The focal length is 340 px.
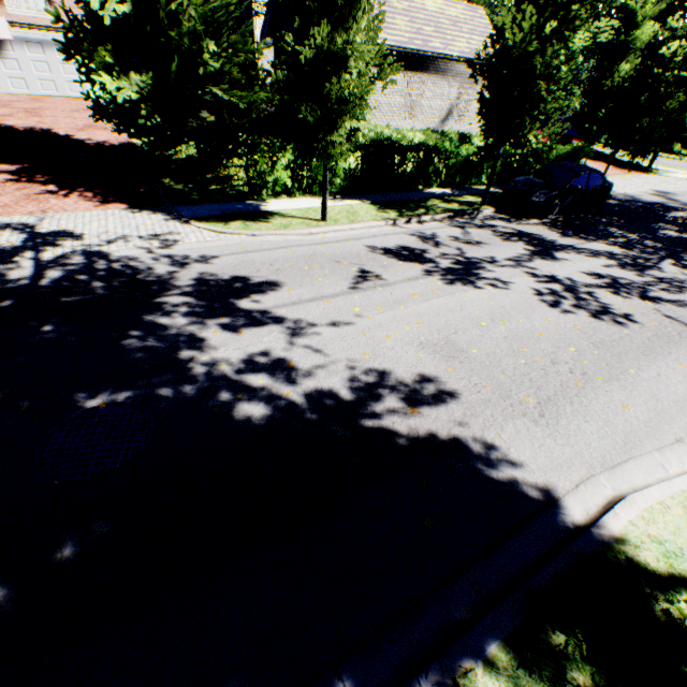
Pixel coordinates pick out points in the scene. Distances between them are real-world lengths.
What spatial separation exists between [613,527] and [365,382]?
316 centimetres

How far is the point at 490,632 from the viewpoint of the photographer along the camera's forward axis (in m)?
2.72

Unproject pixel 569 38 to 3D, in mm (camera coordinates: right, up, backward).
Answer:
(6234, 8425, -9477)

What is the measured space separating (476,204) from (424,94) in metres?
7.28

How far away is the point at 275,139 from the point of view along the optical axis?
29.2ft

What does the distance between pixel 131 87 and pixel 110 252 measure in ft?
15.7

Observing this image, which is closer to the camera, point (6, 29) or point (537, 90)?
point (537, 90)

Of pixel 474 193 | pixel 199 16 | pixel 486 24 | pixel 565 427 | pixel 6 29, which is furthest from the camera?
pixel 6 29

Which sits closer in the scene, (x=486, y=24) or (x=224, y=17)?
(x=224, y=17)

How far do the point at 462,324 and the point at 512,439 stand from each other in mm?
2652

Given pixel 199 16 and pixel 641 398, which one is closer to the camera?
pixel 641 398

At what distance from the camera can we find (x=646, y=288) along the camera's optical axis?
8539 mm

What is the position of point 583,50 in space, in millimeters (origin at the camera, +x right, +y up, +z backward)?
(54173, 66049, -77562)

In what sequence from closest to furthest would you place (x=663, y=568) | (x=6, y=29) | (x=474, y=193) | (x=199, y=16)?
(x=663, y=568), (x=199, y=16), (x=474, y=193), (x=6, y=29)

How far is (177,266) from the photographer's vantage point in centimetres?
757

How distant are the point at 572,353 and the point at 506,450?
2.86m

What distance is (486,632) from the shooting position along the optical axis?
2.72 meters

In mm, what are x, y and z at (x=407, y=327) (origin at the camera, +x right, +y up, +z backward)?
(1174, 286, -6316)

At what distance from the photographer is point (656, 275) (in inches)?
366

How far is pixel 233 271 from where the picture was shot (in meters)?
7.61

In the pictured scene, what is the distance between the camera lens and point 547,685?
250cm

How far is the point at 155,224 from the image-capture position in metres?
9.38

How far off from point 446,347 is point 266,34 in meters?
18.6
